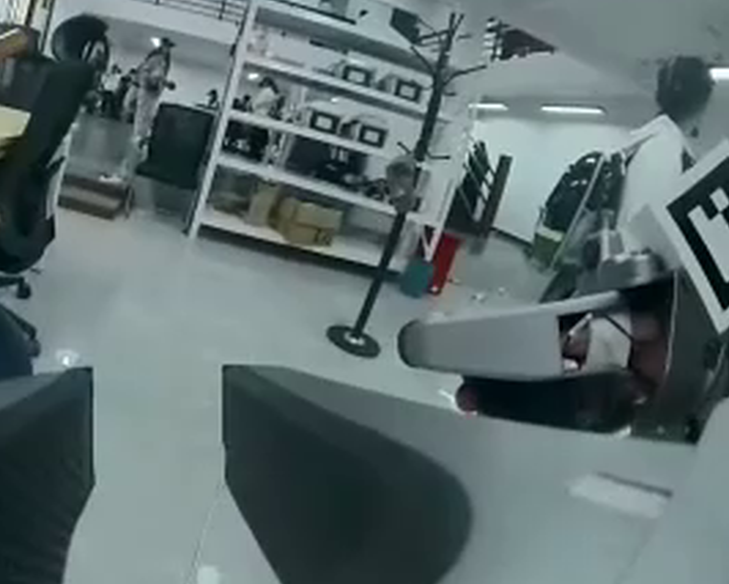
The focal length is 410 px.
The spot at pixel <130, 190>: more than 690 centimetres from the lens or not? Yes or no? no
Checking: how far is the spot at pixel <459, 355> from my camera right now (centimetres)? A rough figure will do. It's about 23 centimetres away.
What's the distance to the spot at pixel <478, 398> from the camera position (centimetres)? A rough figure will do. It's 26 centimetres away.
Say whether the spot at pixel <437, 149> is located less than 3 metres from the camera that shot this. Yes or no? no
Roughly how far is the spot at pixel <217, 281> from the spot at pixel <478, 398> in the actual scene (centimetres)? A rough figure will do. I'd say 231 centimetres.
